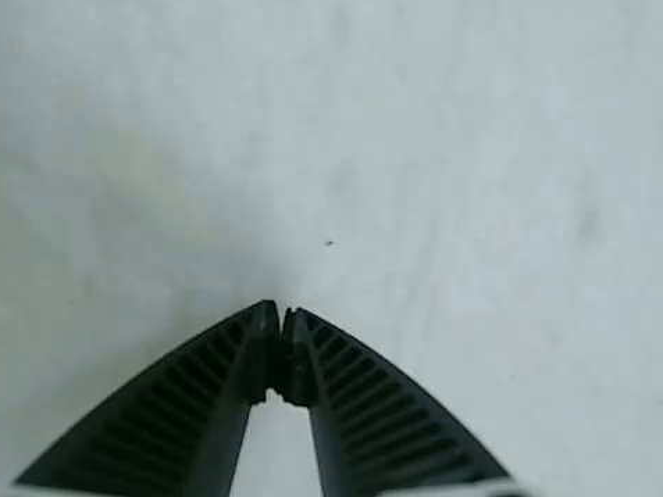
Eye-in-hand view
Distance between the surface at [96, 34] and the surface at [196, 103] please
Use mm.
24 millimeters

Tell me the distance between the camera and the surface at [25, 492]. Use mm.
79 millimeters

Please report the distance between the lens and the surface at [242, 340]. Use mm.
117 millimeters

Could you estimate how far the surface at [257, 186] is from the camera, in mm?
140 millimeters

